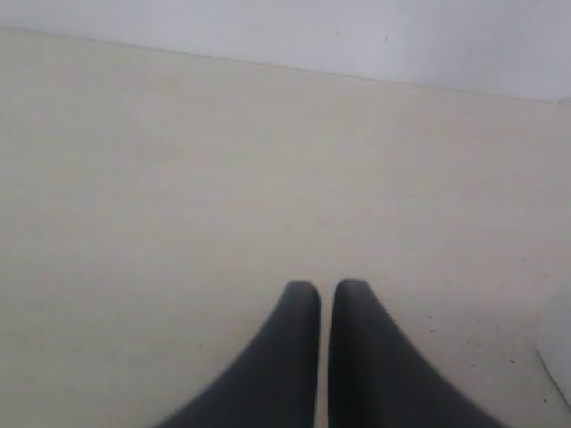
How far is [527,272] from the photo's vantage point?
417 millimetres

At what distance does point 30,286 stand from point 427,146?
1.079ft

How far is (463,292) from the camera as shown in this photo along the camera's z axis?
1.293 feet

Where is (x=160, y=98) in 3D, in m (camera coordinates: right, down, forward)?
(-0.106, -0.099, 0.552)

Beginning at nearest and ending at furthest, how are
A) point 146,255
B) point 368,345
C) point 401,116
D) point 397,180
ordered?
point 368,345 → point 146,255 → point 397,180 → point 401,116

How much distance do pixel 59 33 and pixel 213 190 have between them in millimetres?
284

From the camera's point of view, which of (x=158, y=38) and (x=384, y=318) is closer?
(x=384, y=318)

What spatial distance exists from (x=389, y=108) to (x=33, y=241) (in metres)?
0.337

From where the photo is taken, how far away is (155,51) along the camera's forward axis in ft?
2.051

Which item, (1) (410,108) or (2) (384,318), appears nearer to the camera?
(2) (384,318)

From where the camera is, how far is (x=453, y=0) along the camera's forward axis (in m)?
0.589

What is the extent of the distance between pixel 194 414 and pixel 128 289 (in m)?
0.305

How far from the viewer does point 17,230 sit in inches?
15.54

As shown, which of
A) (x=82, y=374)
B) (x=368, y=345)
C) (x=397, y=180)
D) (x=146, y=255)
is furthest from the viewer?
(x=397, y=180)

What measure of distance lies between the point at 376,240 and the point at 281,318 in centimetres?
33.3

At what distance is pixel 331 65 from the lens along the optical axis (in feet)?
2.087

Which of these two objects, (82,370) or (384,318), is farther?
(82,370)

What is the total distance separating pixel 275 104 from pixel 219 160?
0.111 metres

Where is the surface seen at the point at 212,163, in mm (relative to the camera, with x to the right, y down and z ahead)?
(-54, -38, 479)

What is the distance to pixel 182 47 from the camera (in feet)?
2.060

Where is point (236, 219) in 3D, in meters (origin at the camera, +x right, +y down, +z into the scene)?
(-0.032, 0.003, 0.428)

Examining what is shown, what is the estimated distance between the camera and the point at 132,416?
30.3 cm

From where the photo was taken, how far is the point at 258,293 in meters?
0.374
